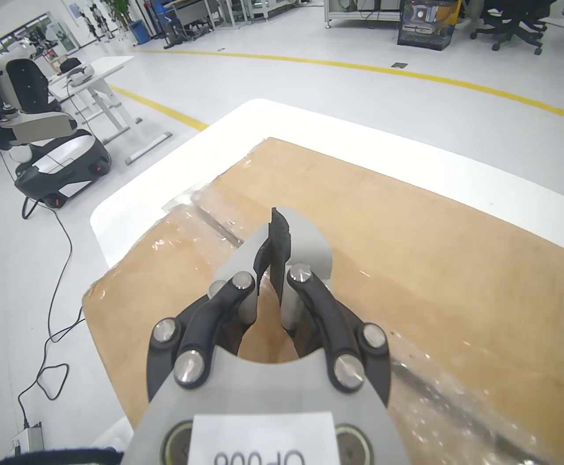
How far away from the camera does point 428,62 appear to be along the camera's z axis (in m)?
1.743

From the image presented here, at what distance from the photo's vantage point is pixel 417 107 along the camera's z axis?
141.9 centimetres

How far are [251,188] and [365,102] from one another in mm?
1824

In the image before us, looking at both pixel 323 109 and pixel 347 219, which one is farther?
pixel 323 109

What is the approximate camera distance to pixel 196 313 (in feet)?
0.243

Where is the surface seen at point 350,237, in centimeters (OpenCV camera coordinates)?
(5.4, 0.8, 14.4)

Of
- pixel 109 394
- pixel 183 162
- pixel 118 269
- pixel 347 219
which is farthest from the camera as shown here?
pixel 109 394

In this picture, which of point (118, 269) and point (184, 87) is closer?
point (118, 269)

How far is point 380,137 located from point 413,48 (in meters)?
2.499

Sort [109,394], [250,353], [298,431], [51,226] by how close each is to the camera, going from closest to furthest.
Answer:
[298,431] → [250,353] → [109,394] → [51,226]

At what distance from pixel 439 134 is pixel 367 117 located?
18.62 inches

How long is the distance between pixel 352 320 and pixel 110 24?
7457mm

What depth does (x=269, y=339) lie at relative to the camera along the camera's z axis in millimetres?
119

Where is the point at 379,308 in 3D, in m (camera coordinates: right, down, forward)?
(0.059, 0.045, 0.114)

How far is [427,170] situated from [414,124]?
4.280 ft

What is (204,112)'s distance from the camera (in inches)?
79.75

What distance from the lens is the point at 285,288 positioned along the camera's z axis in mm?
87

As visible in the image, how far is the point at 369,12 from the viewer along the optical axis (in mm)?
2313

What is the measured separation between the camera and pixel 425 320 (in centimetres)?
10.5

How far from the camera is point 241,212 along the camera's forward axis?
7.09 inches

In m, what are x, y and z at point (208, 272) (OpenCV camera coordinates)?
(-0.046, 0.033, 0.154)

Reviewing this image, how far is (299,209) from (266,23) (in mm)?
4972
